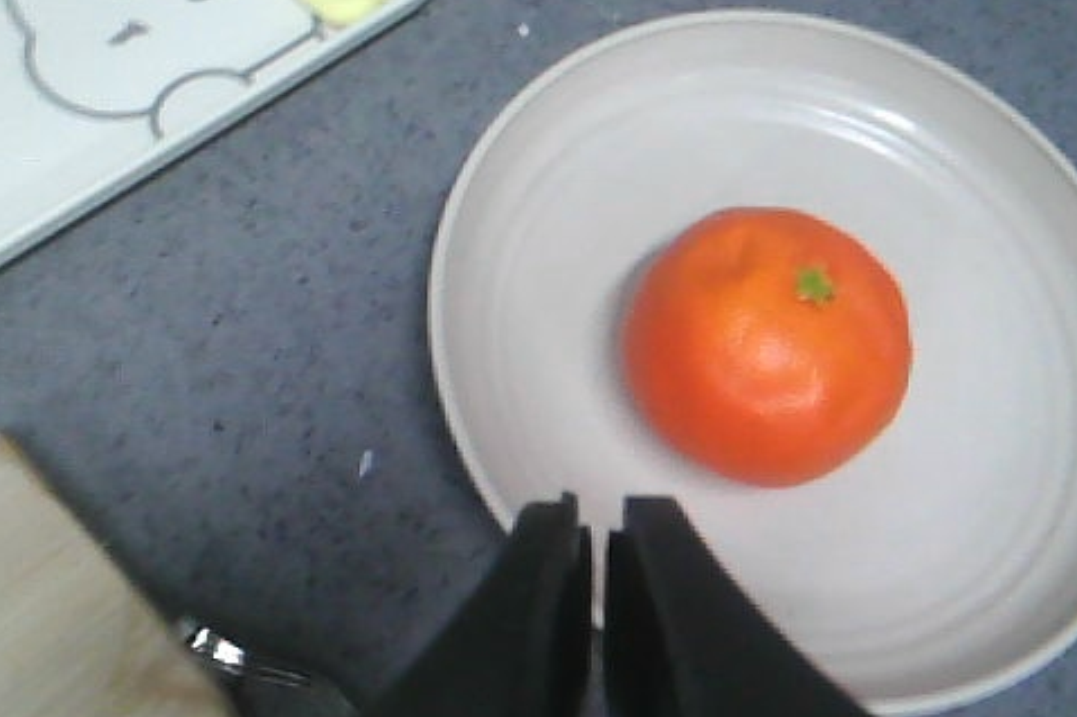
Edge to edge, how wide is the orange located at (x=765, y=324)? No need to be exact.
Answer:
Probably around 7 centimeters.
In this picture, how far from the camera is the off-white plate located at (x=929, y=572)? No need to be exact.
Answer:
Looks like 29 centimeters.
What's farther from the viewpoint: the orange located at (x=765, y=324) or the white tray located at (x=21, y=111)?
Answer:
the white tray
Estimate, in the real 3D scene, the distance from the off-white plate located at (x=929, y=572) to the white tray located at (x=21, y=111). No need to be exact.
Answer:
It comes to 27 centimeters.
